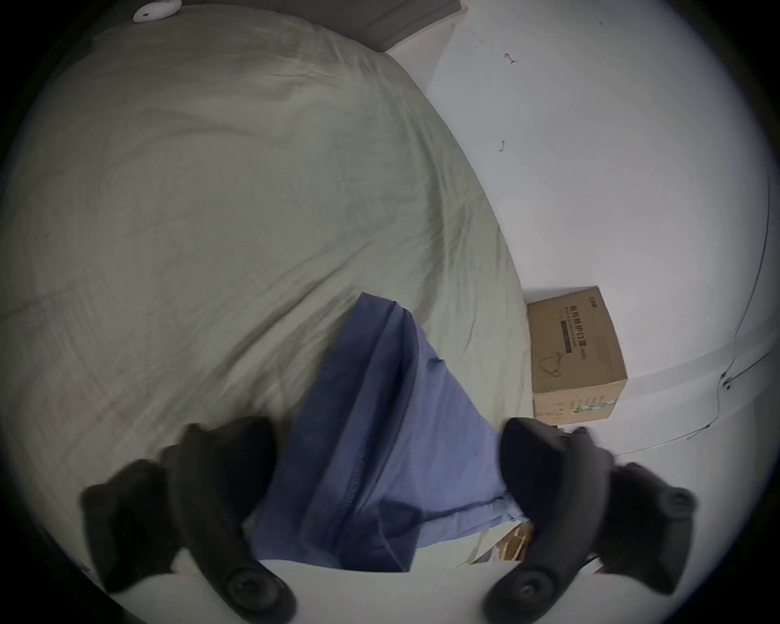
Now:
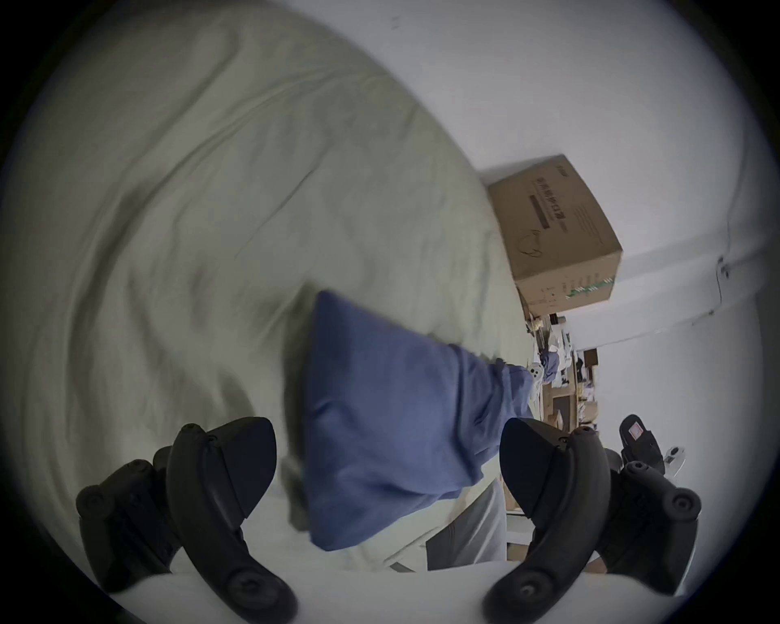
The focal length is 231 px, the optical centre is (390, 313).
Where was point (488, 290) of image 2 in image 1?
[519, 403]
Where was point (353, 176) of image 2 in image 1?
[480, 323]
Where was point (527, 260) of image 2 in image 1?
[547, 377]
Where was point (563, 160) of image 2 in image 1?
[596, 291]
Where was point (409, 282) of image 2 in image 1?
[492, 399]
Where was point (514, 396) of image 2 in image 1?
hidden
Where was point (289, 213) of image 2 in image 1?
[465, 354]
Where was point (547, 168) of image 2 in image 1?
[581, 298]
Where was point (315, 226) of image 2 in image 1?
[471, 363]
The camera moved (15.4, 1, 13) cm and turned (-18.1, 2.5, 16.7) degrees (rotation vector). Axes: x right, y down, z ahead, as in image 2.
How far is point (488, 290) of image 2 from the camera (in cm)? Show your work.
Match in image 1: (519, 403)
Lens distortion: too large to triangulate
Depth ≈ 46.6 cm
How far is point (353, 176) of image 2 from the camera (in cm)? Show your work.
Match in image 1: (480, 323)
Lens distortion: too large to triangulate
Depth ≈ 21.6 cm
